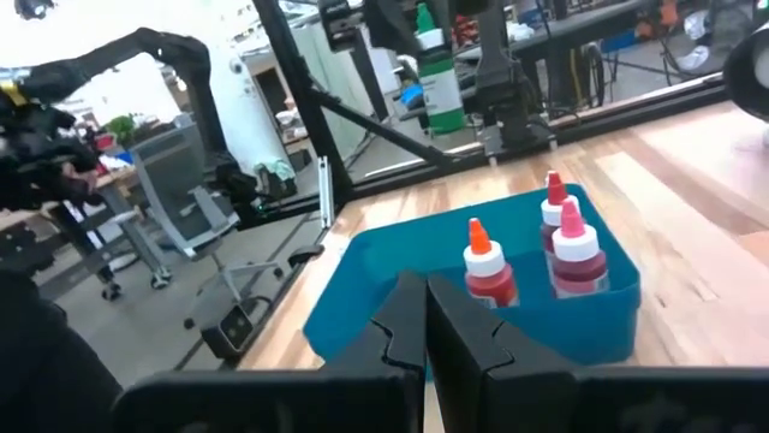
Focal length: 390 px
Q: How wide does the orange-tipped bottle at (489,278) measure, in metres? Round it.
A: 0.03 m
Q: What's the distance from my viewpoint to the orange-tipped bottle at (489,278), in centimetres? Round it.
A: 27 cm
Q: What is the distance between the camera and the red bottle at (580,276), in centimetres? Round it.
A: 26 cm
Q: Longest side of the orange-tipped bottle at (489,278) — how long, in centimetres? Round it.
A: 7 cm
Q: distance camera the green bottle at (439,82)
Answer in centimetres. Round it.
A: 38 cm
